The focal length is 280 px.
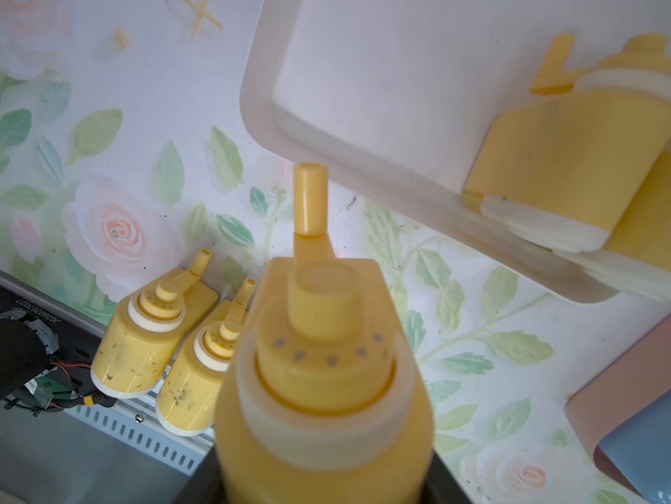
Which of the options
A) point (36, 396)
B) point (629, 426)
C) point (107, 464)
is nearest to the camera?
point (629, 426)

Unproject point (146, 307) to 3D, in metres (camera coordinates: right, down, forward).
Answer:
(-0.127, 0.035, 0.181)

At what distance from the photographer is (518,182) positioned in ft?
0.499

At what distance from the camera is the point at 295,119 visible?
21.0 centimetres

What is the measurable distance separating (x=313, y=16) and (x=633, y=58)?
16.9 cm

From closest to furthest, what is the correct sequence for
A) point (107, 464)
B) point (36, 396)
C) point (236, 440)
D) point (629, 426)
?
point (236, 440)
point (629, 426)
point (36, 396)
point (107, 464)

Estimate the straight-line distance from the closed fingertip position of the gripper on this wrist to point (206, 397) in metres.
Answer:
0.127

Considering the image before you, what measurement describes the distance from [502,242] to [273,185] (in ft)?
0.606

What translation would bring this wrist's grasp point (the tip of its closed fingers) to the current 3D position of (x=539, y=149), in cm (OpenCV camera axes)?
(10.5, -10.1, 5.4)

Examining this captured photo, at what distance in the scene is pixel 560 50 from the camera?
19.0 cm

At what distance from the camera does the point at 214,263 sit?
0.809ft

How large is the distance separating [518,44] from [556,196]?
11.5cm

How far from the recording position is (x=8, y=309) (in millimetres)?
267

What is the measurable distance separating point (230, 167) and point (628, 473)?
35.7 cm

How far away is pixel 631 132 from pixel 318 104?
16.6 cm

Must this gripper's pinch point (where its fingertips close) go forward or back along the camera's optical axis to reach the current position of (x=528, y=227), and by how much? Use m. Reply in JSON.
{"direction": "forward", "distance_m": 0.049}

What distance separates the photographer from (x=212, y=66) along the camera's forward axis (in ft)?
0.664

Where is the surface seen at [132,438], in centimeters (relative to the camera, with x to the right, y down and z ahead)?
(-24.3, 20.7, 31.6)

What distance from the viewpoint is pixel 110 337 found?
7.08 inches

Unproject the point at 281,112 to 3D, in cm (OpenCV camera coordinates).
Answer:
(-4.0, -9.5, 20.9)

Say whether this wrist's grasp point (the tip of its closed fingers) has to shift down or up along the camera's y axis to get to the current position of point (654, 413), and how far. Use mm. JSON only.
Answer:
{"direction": "down", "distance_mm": 51}

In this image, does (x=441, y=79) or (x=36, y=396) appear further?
(x=36, y=396)

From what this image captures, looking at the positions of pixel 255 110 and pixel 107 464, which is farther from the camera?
pixel 107 464

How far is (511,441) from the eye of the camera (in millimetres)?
285

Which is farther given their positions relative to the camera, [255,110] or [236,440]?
[255,110]

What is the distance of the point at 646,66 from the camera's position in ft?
0.426

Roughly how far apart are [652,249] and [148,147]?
0.315m
